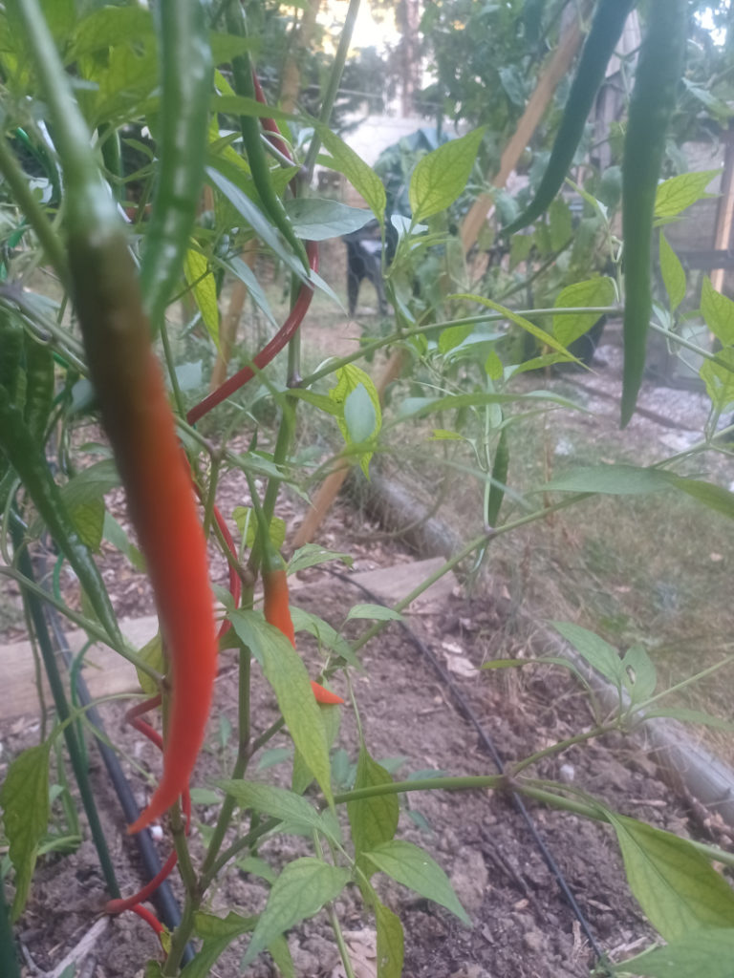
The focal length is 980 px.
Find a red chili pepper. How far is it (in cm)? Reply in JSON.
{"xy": [281, 600], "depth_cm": 45.0}
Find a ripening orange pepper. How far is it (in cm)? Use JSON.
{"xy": [153, 490], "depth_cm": 23.0}
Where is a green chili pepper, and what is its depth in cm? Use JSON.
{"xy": [38, 388], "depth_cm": 39.0}
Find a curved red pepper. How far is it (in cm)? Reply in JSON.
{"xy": [267, 350], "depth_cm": 46.3}
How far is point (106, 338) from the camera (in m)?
0.217
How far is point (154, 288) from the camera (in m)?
0.245
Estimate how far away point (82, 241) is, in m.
0.215
